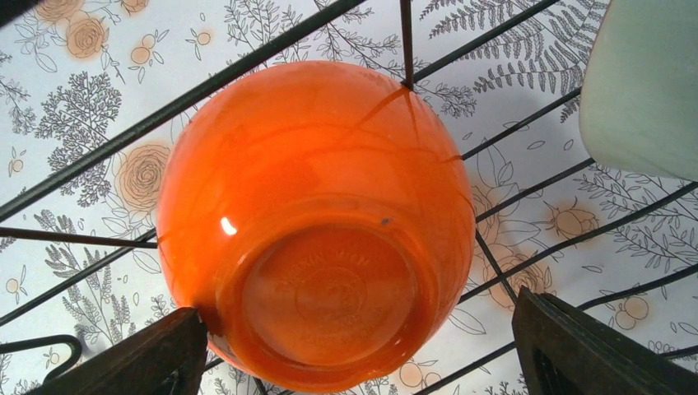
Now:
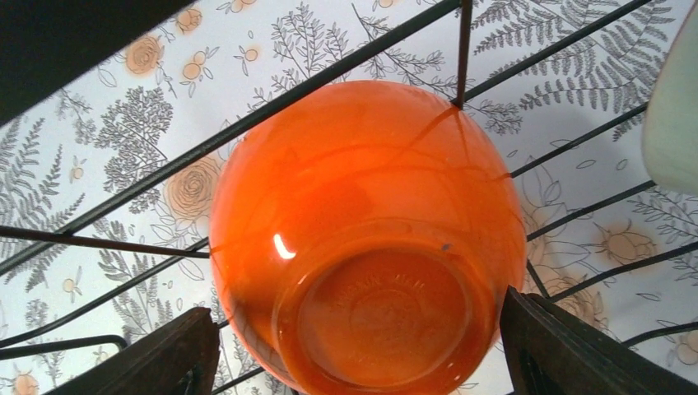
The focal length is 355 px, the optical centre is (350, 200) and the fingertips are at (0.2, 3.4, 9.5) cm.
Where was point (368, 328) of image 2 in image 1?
[314, 307]
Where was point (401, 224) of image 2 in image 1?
[346, 200]
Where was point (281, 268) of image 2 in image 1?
[223, 247]
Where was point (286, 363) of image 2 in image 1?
[231, 344]
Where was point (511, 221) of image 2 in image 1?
[459, 201]
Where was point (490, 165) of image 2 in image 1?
[440, 146]
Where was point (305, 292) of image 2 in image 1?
[248, 272]
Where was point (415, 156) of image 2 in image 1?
[364, 136]
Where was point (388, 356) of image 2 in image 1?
[336, 335]
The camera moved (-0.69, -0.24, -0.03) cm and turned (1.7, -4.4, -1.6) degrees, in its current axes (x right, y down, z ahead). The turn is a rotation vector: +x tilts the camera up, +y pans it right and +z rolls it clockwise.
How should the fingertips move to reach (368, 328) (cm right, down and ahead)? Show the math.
Same point in image 1: (314, 307)
Lens distortion: small
Corrected for the turn = (314, 307) rotated by (-1.7, 4.4, 1.6) degrees = (338, 317)
Disparity in x = 338 − 368 = -30 px
Pixels from centre = 338 − 350 = -12 px
Depth = (focal length × move right − pixels from centre × move ahead) ÷ disparity = (355 × (-0.69) − (-12) × (-0.03)) ÷ (-30) = (-244.95 − 0.36) ÷ (-30) = -245.31 ÷ (-30) = 8.2 cm
Right of the camera = (x − centre x) × depth ÷ focal length = (368 − 350) × 8.2 ÷ 355 = 0.4 cm
Down from the camera = (y − centre y) × depth ÷ focal length = (328 − 200) × 8.2 ÷ 355 = 3.0 cm
Offset = (right, down, depth) − fingertips = (0.4, 3.0, 8.2) − (0.2, 3.4, 9.5) = (0.2, -0.4, -1.3) cm
Between the fingers? yes
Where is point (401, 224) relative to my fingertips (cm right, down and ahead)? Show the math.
Same point in image 1: (346, 200)
Lens distortion: small
Corrected for the turn = (346, 200) rotated by (-1.7, 4.4, 1.6) degrees = (373, 211)
Disparity in x = 373 − 401 = -28 px
Pixels from centre = 373 − 350 = 23 px
Depth = (focal length × move right − pixels from centre × move ahead) ÷ disparity = (355 × (-0.69) − 23 × (-0.03)) ÷ (-28) = (-244.95 − (-0.69)) ÷ (-28) = -244.26 ÷ (-28) = 8.7 cm
Right of the camera = (x − centre x) × depth ÷ focal length = (401 − 350) × 8.7 ÷ 355 = 1.2 cm
Down from the camera = (y − centre y) × depth ÷ focal length = (224 − 200) × 8.7 ÷ 355 = 0.6 cm
Offset = (right, down, depth) − fingertips = (1.2, 0.6, 8.7) − (0.2, 3.4, 9.5) = (1.0, -2.8, -0.8) cm
Between the fingers? no
